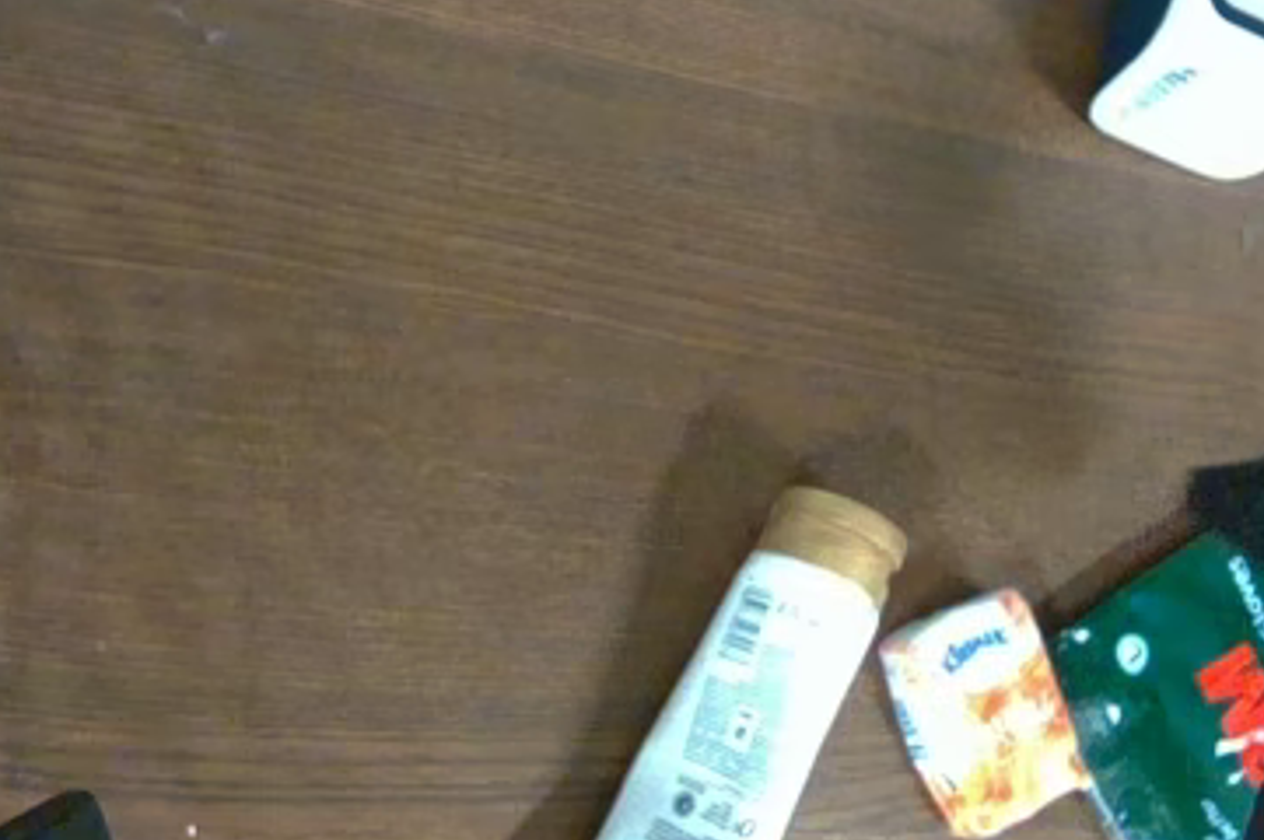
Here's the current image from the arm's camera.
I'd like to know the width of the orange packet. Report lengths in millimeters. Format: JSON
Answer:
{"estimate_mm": 54}
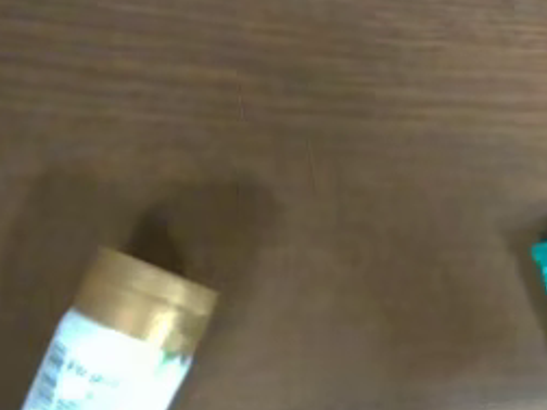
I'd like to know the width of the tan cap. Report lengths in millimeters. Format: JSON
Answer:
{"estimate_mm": 24}
